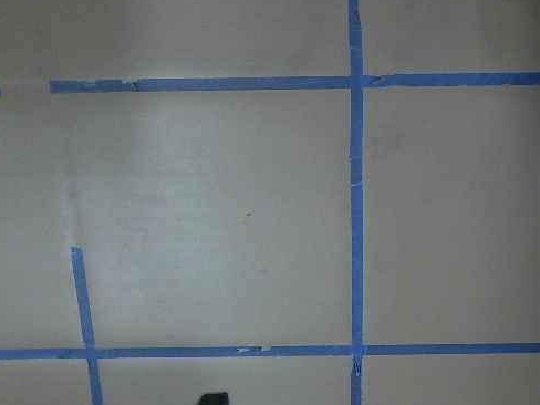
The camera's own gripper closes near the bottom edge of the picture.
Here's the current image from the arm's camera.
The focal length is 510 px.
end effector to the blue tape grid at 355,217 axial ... 285mm.
